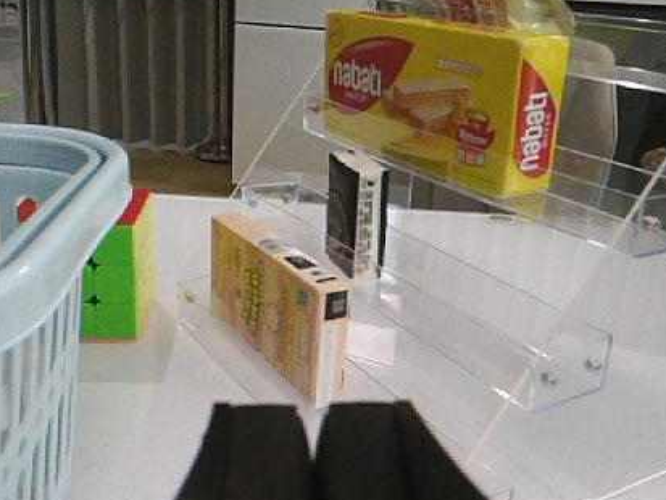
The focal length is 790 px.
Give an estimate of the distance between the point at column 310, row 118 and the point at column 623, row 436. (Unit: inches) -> Roughly 12.4 in in a straight line.
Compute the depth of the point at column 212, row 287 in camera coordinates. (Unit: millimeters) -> About 604 mm.
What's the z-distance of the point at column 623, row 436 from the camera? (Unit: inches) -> 20.0 in, roughly.
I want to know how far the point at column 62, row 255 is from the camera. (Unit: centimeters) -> Roughly 24.7 cm from the viewpoint.
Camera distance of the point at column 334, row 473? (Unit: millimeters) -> Looks like 96 mm.
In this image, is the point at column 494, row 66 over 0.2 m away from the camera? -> Yep
